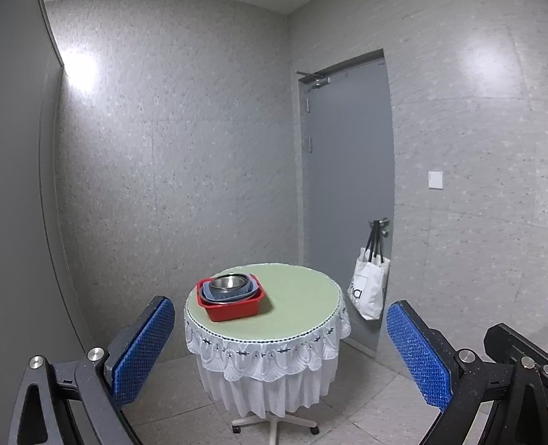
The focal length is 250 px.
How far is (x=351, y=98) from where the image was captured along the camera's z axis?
5.208 feet

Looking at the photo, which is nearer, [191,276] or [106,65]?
[106,65]

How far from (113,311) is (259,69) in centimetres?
201.2

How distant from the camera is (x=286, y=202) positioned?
205.0 centimetres

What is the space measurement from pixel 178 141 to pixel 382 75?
1.38 m

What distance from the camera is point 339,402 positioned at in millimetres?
1178

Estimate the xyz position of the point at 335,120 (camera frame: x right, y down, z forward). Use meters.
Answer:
(0.453, -0.763, 1.760)

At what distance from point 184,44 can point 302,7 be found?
1.16 m

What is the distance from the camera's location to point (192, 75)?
142.2 centimetres

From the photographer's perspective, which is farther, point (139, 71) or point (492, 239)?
point (139, 71)

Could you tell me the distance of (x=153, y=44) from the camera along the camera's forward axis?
1216 millimetres

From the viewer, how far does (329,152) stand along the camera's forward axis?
186.6 centimetres

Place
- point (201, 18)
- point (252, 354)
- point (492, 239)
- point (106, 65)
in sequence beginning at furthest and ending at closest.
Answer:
point (201, 18), point (106, 65), point (492, 239), point (252, 354)

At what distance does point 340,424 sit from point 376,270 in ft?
3.15

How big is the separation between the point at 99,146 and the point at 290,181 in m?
1.43

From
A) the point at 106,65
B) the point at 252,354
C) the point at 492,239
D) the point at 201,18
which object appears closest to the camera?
the point at 252,354

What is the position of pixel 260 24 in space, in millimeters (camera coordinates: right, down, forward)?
(-113, -1579, 1585)

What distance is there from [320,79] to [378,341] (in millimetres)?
2065

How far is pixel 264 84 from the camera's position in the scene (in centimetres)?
172.9

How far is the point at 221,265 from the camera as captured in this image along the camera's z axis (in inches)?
71.52

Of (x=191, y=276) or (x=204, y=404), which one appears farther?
(x=191, y=276)

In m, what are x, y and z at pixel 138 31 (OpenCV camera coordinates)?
(-0.882, -1.239, 1.122)

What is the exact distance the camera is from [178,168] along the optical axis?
1.52 meters
